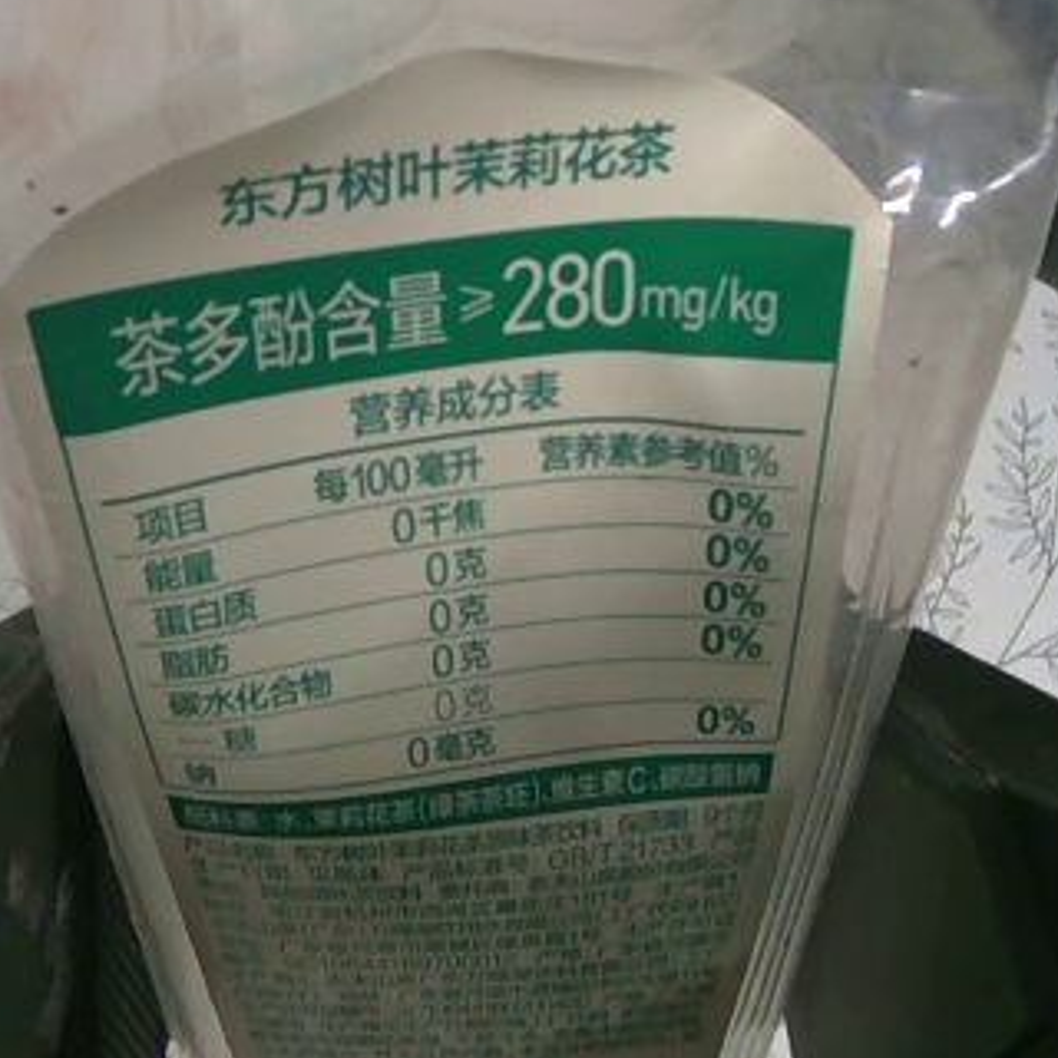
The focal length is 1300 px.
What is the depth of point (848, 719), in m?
0.090
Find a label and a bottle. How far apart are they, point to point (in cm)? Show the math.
Label: at (441, 405), depth ≈ 7.2 cm
Bottle: at (497, 64), depth ≈ 6.7 cm
Gap across the image ≈ 1.8 cm
Depth gap = 7.2 - 6.7 = 0.5 cm
Straight-line distance = sqrt(gap across the image^2 + depth gap^2) = sqrt(1.8^2 + 0.5^2) = 1.9 cm
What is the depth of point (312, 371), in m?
0.071
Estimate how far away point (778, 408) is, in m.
0.074
